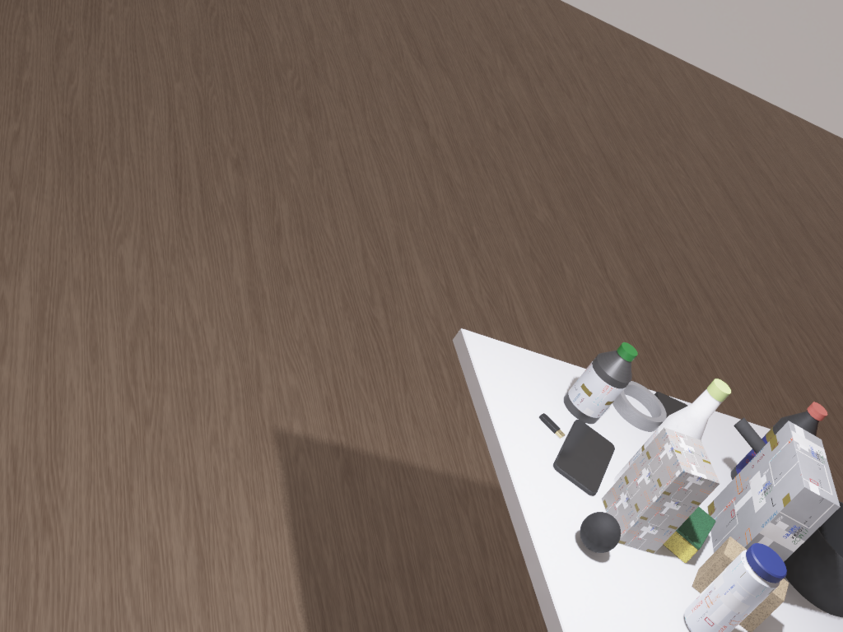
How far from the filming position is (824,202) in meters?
6.23

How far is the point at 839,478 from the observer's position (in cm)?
398.7

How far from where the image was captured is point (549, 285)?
12.915 ft

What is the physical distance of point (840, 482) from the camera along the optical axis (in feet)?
13.03

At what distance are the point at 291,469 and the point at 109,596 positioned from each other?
0.58 meters

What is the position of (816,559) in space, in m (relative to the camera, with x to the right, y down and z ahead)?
(0.608, 0.376, 1.969)

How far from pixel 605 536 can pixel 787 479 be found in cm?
30.8

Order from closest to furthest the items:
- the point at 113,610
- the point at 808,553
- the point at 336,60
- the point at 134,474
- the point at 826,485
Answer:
the point at 826,485 → the point at 808,553 → the point at 113,610 → the point at 134,474 → the point at 336,60

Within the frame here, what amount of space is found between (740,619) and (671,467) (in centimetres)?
22.3

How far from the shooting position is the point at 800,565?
6.523ft

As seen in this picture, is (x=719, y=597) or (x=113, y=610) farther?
(x=113, y=610)

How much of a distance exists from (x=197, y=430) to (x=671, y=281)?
2.33 meters

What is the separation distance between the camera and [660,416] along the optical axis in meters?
2.14

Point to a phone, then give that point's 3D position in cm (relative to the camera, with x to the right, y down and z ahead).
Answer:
(584, 457), at (24.9, 21.6, 194.5)

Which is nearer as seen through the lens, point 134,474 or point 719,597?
point 719,597

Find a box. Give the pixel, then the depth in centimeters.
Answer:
[660, 490], 178.4 centimeters

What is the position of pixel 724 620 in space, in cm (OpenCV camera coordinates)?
(41.0, 41.2, 173.1)

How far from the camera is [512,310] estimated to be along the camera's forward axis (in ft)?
12.10

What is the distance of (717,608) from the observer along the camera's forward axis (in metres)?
1.73
